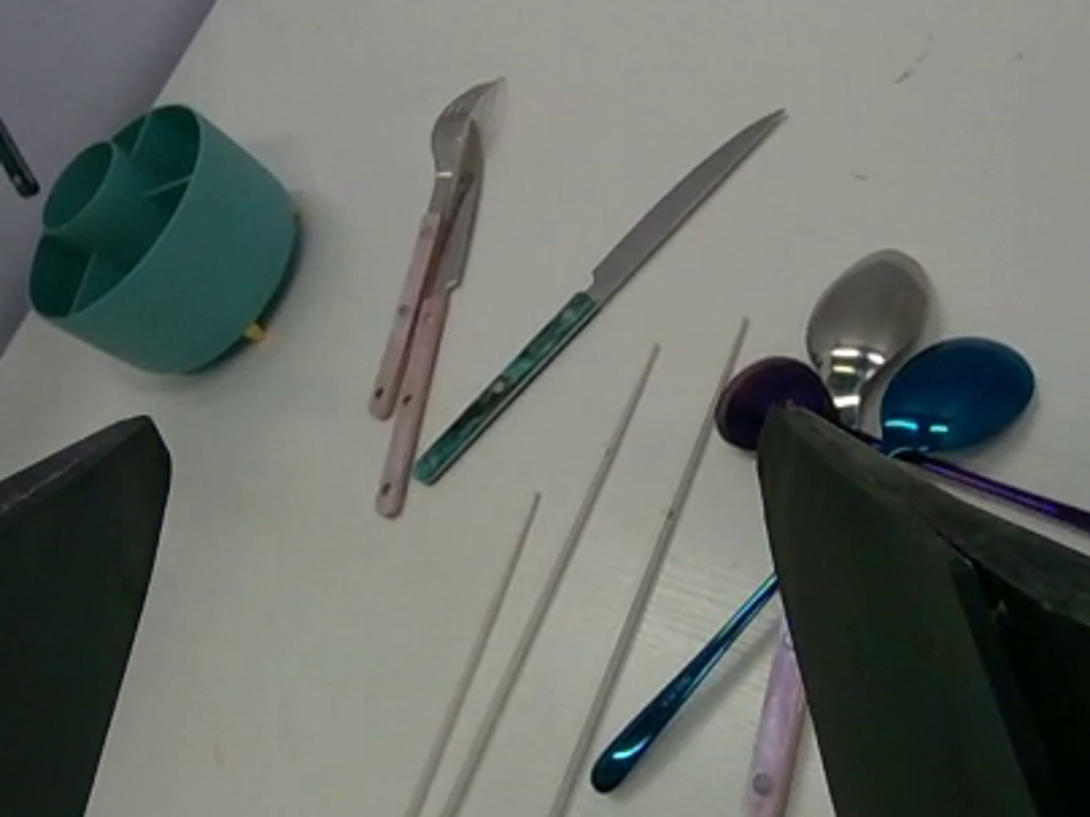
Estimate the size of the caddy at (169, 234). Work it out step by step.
Real size ≈ 13.8 cm
Endpoints: (98, 349), (230, 138)
Size in pixels = sqrt((230 - 98)^2 + (349 - 138)^2) = 249 px
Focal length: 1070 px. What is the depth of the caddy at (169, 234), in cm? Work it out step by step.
Distance from the camera = focal length * real size / size in pixels = 1070 * 13.8 / 249 = 59.3 cm
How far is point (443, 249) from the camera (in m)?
0.56
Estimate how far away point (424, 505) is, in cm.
48.0
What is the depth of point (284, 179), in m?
0.70
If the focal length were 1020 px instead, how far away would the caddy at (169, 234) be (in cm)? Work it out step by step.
Distance from the camera = focal length * real size / size in pixels = 1020 * 13.8 / 249 = 56.5 cm
